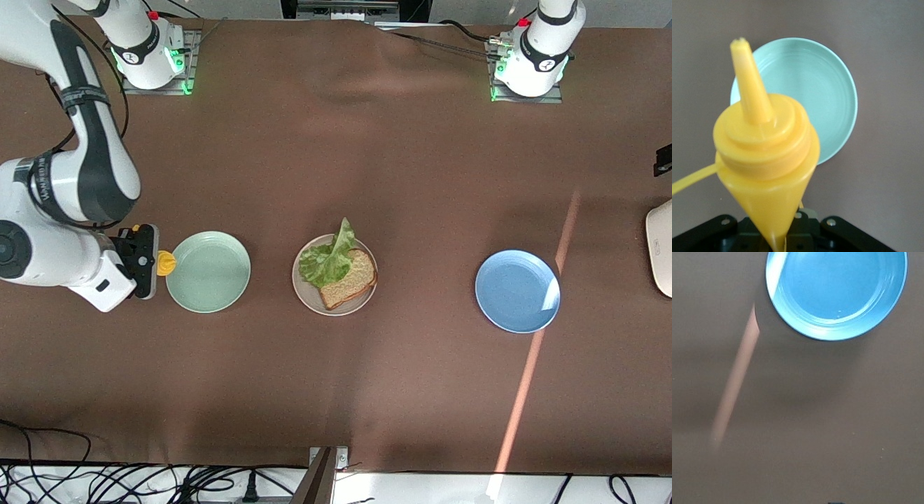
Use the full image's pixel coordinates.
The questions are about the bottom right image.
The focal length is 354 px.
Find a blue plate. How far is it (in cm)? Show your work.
Position in the image: (837, 266)
Endpoints: (766, 268), (907, 268)
Span in pixels = 907 - 766 = 141 px
Physical span ≈ 19.7 cm
Distance = focal length · physical span / span in pixels = 354 · 19.7 / 141 = 49.5 cm
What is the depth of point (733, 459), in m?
0.620
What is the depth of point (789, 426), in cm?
59.8
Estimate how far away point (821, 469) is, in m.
0.621
